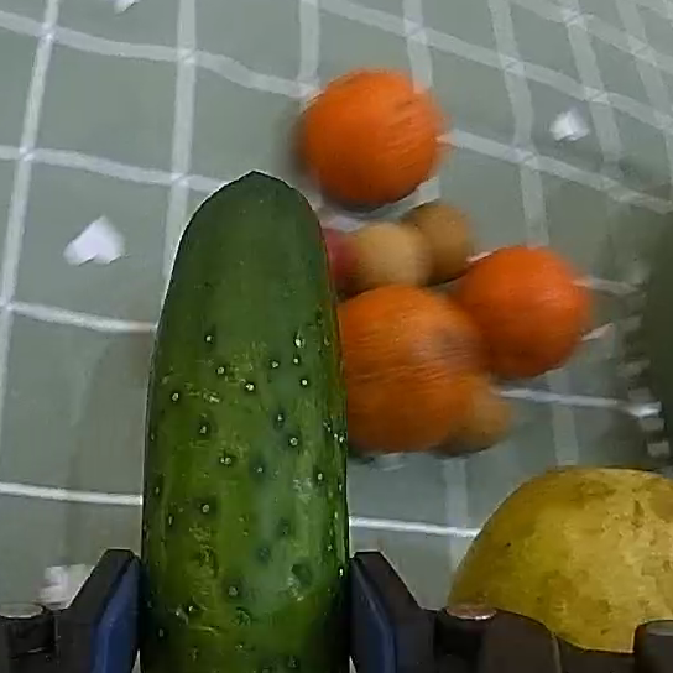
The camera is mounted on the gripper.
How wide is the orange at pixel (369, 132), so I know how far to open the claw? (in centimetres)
I'd estimate 4.6 cm.
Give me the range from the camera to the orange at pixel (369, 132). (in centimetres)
Depth: 28.0 cm.
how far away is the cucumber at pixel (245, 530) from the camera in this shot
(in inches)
I'd estimate 5.4 in.
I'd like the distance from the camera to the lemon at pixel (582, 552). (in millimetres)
157 mm.
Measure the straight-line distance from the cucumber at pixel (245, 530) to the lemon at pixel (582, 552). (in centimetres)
roughly 6.4 cm
